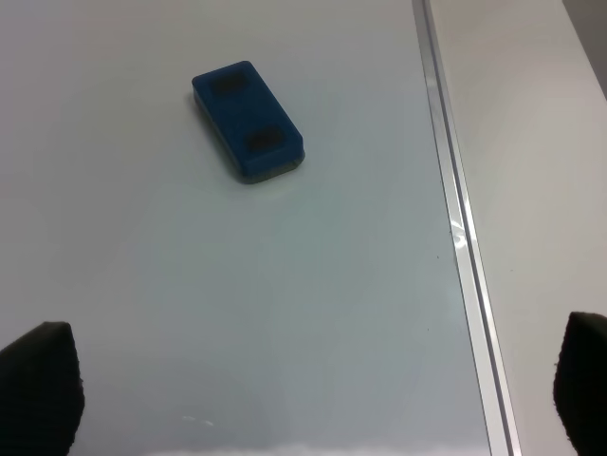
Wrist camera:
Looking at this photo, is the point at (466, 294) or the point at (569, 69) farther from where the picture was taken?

point at (569, 69)

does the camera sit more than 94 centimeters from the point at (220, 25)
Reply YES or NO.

NO

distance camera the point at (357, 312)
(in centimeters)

37.7

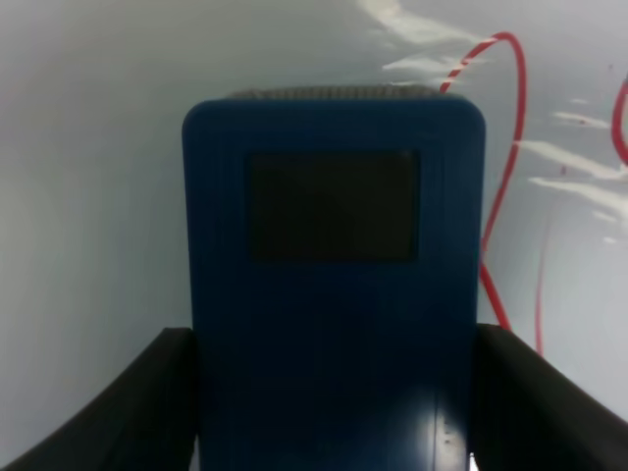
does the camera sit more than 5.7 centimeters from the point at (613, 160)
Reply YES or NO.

YES

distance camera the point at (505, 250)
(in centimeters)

13.1

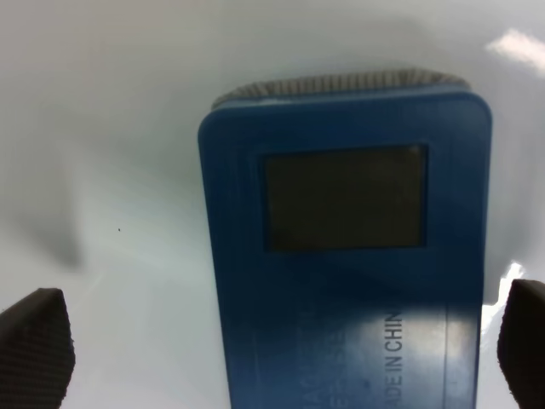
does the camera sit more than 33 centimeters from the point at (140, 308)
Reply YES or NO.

NO

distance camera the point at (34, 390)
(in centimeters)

9.8

